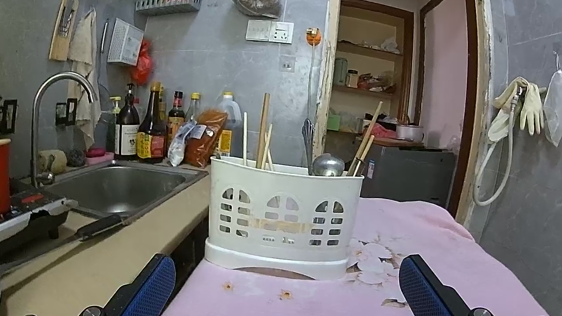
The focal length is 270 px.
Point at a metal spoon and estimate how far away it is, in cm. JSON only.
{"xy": [328, 165], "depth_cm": 35.0}
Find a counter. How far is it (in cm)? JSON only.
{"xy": [66, 278], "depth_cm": 20.2}
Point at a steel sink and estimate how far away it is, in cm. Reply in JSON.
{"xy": [118, 187], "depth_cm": 71.9}
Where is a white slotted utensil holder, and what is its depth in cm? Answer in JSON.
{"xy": [283, 217], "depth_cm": 29.4}
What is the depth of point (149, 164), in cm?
76.4
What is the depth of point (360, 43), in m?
2.057
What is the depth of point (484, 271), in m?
0.323
